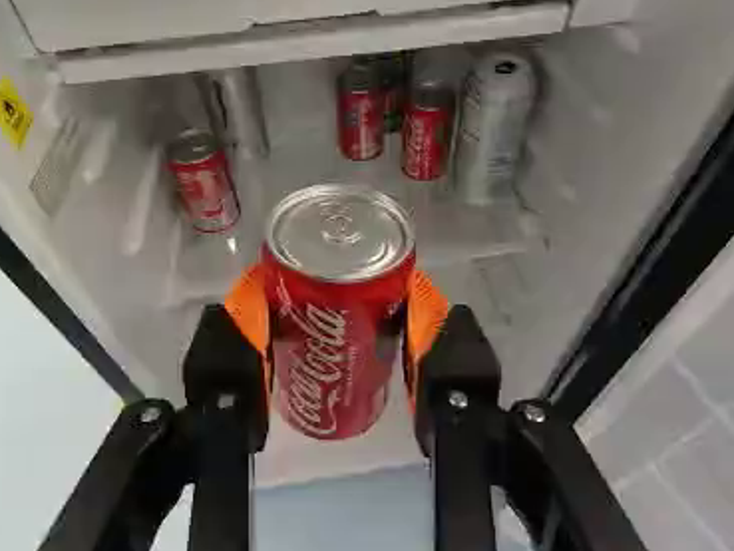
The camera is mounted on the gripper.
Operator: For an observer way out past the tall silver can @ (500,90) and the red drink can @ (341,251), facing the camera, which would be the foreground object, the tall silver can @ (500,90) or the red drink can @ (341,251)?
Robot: The tall silver can.
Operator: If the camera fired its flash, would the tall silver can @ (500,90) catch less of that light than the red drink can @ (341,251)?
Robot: Yes.
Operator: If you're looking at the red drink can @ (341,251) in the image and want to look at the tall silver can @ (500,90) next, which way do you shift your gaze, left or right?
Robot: Right.
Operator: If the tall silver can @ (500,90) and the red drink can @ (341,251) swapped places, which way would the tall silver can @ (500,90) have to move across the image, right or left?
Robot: Left.
